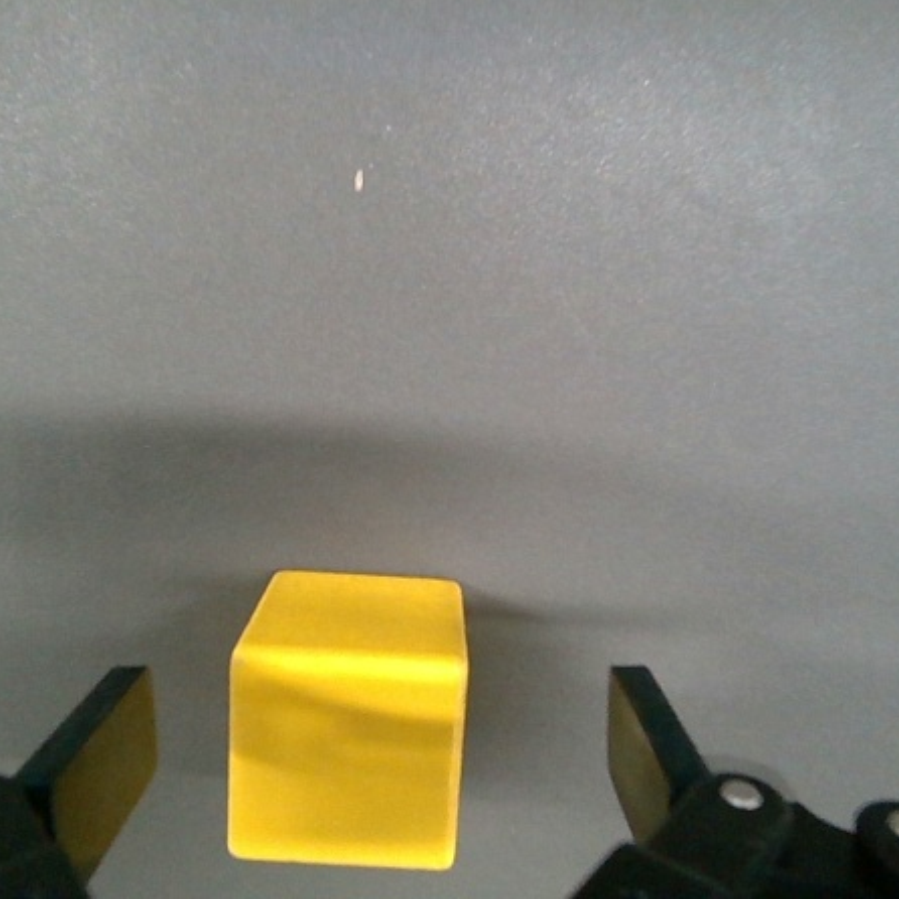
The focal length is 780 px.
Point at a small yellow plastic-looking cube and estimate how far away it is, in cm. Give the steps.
Pixel: (351, 666)
Opposite edges: (230, 713), (462, 725)
Apparent span = sqrt((462 - 230)**2 + (725 - 713)**2) = 232 px
Physical span ~ 4.9 cm
Depth = focal length * physical span / apparent span = 780 * 4.9 / 232 = 16.5 cm
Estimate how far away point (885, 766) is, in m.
0.217
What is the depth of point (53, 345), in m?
0.202
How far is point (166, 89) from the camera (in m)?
0.193
